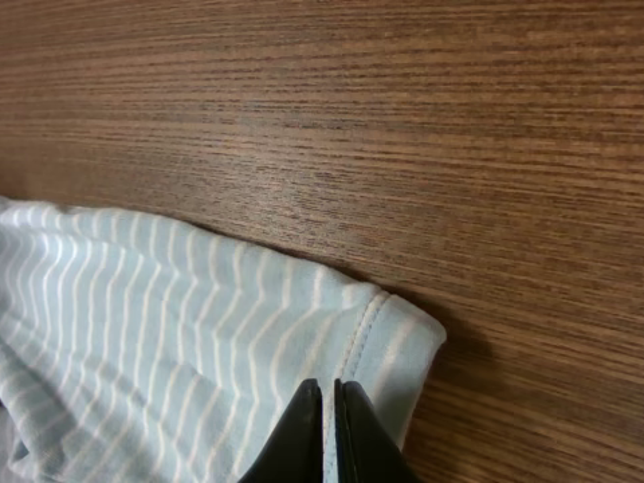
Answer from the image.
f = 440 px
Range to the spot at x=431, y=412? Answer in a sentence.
Measured from the camera, the spot at x=431, y=412 is 11.8 cm away.
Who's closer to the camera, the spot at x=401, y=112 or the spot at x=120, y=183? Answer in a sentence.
Between the spot at x=401, y=112 and the spot at x=120, y=183, the one more in the foreground is the spot at x=401, y=112.
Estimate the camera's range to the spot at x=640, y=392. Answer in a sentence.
The z-distance from the camera to the spot at x=640, y=392 is 9.6 cm.
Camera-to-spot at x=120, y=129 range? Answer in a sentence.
The depth of the spot at x=120, y=129 is 18.0 cm.
